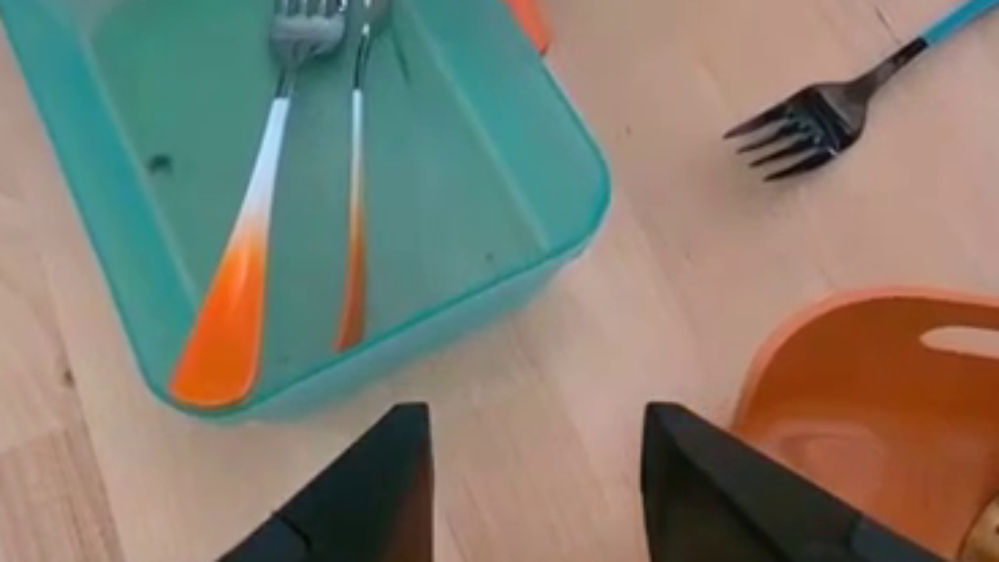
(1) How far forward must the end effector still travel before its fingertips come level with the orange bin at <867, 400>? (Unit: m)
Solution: 0.140 meters
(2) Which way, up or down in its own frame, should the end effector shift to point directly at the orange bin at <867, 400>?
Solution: down
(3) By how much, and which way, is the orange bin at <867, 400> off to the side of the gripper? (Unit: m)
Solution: right 0.111 meters
